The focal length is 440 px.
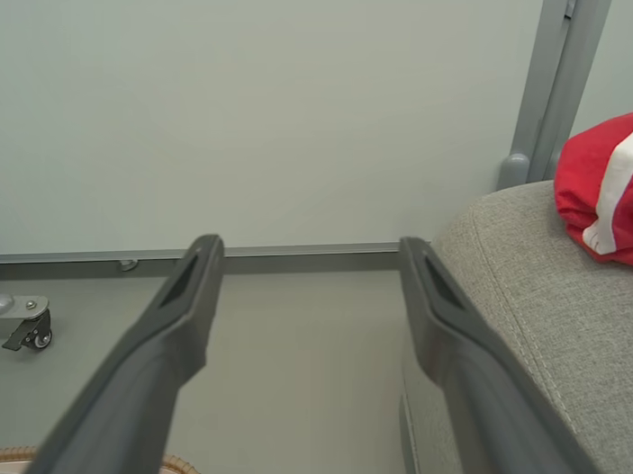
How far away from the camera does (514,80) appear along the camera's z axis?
1.951ft

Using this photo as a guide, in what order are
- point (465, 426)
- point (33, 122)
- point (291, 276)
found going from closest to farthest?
point (465, 426)
point (33, 122)
point (291, 276)

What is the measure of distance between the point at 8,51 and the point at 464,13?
602 millimetres

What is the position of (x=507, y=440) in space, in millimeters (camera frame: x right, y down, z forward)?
(26, 28, 63)

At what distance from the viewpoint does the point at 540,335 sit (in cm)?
27.6

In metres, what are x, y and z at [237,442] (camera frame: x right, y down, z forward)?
(-0.101, 0.264, 0.572)

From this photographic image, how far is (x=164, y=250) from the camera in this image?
2.517 feet

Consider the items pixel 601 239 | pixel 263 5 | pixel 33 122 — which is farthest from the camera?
pixel 33 122

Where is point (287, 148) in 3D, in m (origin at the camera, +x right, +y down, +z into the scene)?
(-0.043, -0.132, 0.652)

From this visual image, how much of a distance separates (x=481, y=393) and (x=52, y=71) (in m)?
0.681

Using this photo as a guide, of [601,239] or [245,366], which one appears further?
[245,366]

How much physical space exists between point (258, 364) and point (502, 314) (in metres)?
0.440

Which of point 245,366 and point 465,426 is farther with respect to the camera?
point 245,366

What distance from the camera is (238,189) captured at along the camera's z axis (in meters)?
0.692

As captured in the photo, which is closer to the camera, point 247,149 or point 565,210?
point 565,210

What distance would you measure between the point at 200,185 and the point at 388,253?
37.7cm

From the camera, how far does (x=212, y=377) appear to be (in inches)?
25.50

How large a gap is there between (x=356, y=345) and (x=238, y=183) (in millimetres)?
310

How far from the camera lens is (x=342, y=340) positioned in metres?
0.693

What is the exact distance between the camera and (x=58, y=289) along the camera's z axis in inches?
31.89

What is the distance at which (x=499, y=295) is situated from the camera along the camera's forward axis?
314mm

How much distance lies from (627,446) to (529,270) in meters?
0.124

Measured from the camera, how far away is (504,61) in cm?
58.0
